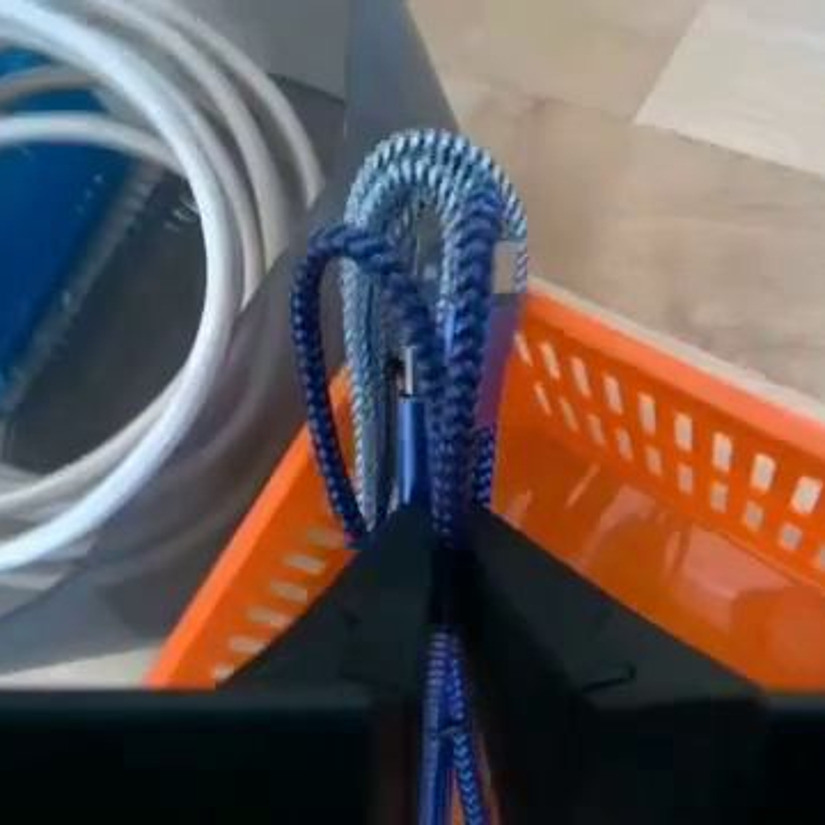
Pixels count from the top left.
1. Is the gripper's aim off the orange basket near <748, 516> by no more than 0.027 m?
No.
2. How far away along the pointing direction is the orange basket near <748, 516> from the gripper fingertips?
About 3 cm.
